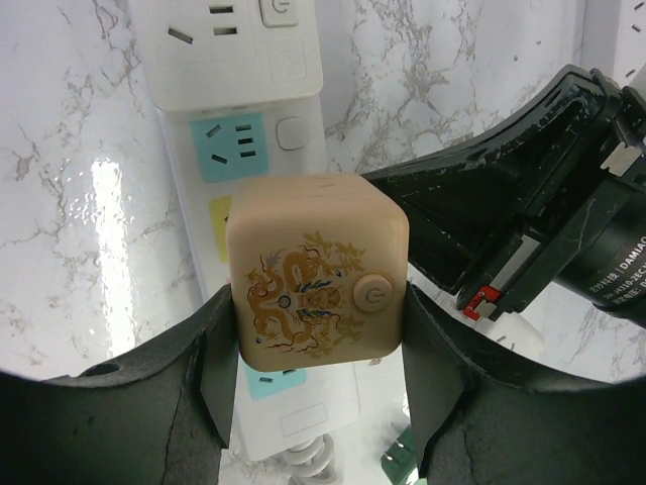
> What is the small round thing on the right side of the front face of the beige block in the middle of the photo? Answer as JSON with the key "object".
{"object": "power button"}
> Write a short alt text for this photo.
A beige block with a dragon design is held above a white power strip on a marble-patterned surface.
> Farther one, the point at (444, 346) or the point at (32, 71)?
the point at (32, 71)
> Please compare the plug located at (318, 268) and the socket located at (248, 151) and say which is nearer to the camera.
the plug
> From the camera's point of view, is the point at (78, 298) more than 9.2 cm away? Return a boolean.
true
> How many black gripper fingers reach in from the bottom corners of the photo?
Two black gripper fingers reach in from the bottom corners.
